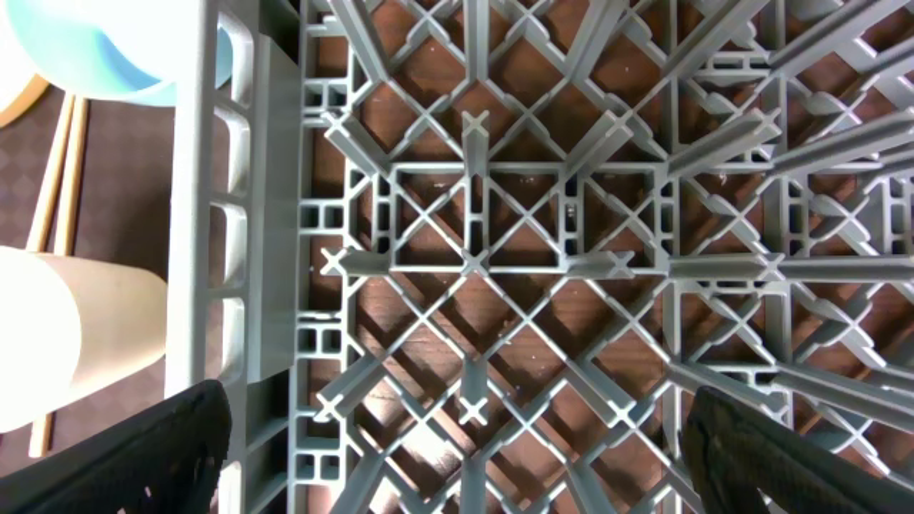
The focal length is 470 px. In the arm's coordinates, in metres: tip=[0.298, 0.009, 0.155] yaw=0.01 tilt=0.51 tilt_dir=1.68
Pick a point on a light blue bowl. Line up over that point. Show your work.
Light blue bowl: pixel (77, 57)
Where the gripper would land: (469, 340)
Gap right in the picture ~ -0.212 m
Gap up in the picture ~ 0.151 m
Picture right, in the arm's axes = (cos(yaw), sin(yaw)) = (cos(0.01), sin(0.01)) = (1.000, 0.010)
Picture up, in the arm's axes = (-sin(yaw), cos(yaw)) = (-0.010, 1.000)
Move = gap right * picture right + gap up * picture up = -0.212 * (1.000, 0.010) + 0.151 * (-0.010, 1.000) = (-0.214, 0.149) m
Target = tip + move = (0.298, 0.009) + (-0.214, 0.149) = (0.084, 0.158) m
Length of the move = sqrt((-0.214)**2 + 0.149**2) = 0.261 m
Lined up already (within 0.02 m)? 0.261 >= 0.02, so no
